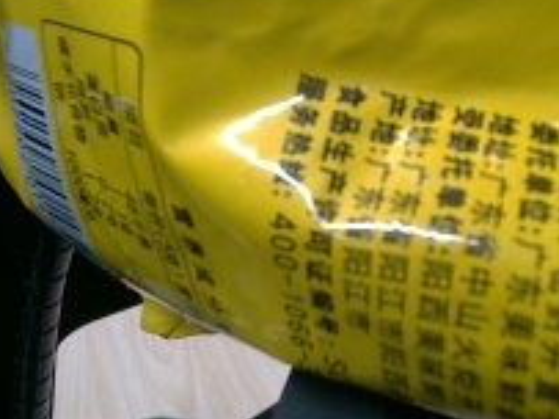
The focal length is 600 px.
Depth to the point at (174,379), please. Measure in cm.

Roughly 34.1 cm

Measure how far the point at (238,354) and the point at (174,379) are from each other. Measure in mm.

Roughly 36 mm

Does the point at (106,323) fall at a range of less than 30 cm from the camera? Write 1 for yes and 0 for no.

0

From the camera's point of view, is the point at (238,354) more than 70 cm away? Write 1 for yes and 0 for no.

0

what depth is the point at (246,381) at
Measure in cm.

Roughly 32.3 cm

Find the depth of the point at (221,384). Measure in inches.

Roughly 12.9 in

